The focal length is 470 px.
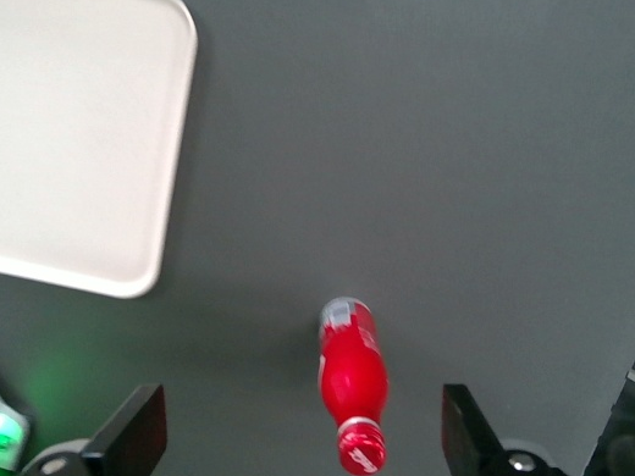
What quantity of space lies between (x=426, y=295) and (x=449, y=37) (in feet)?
0.783

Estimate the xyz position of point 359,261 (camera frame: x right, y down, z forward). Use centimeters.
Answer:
(4.0, 2.3, 44.9)

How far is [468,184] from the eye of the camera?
433 millimetres

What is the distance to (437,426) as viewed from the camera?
1.644 feet

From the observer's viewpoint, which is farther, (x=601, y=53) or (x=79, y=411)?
(x=79, y=411)

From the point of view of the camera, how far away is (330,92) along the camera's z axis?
407mm

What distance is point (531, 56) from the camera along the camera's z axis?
406 mm

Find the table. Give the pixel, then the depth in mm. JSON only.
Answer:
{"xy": [480, 122], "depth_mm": 419}

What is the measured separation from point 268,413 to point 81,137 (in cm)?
31.9

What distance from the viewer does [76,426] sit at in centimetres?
48.2

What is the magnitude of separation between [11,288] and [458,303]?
425mm

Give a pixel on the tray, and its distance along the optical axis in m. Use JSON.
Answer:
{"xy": [40, 122], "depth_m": 0.402}

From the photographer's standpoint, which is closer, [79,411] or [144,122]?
[144,122]

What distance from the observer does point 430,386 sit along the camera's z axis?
487 millimetres

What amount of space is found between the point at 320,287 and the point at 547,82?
0.279m

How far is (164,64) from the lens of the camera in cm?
39.5

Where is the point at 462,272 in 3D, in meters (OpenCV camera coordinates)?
(0.141, 0.034, 0.456)

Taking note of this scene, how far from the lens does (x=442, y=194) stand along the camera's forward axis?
435 millimetres

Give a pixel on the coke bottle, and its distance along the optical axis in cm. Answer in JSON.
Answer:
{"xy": [349, 383], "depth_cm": 32.5}
